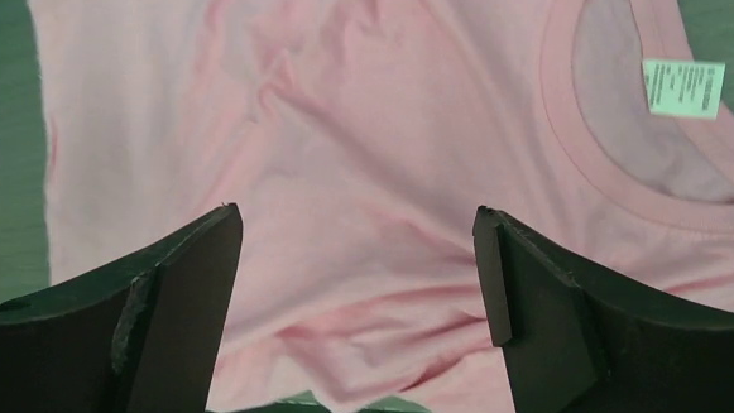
[INFO] forward reach from the fingertips to the pink cloth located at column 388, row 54: 20 centimetres
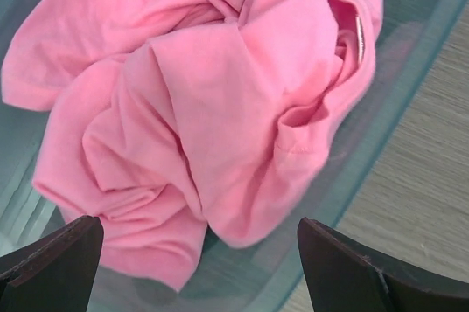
[INFO] forward reach from the fingertips to the pink cloth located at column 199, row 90: 8 centimetres
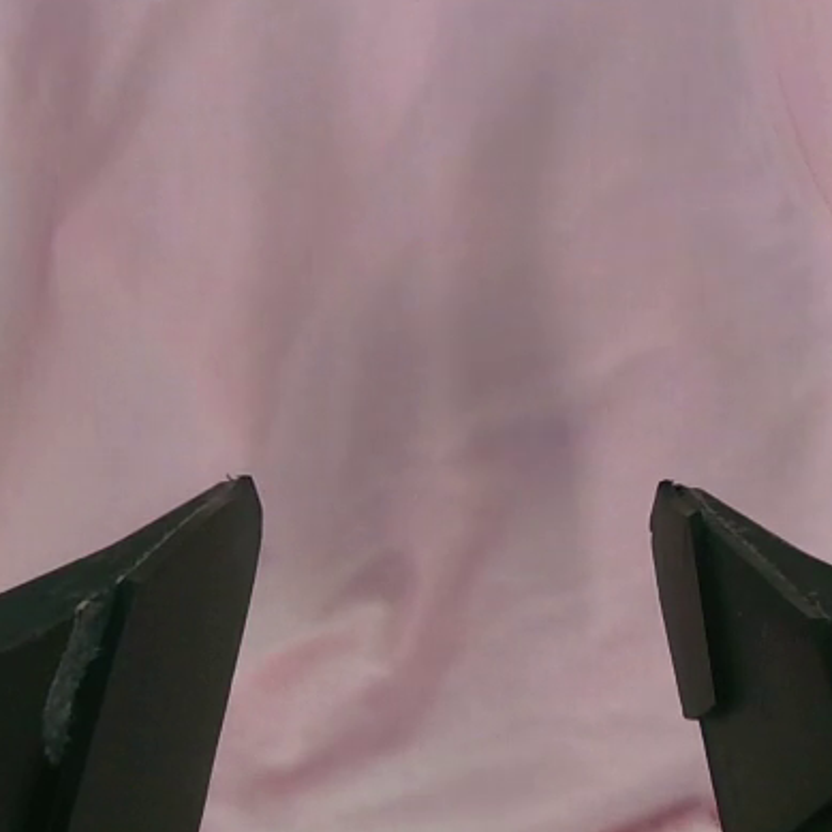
[INFO] forward reach from the fingertips to the pink cloth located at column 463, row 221: 8 centimetres
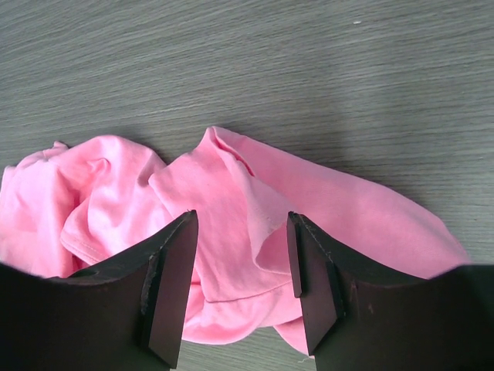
[INFO] forward reach from the fingertips to the pink cloth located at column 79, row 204: 8 centimetres
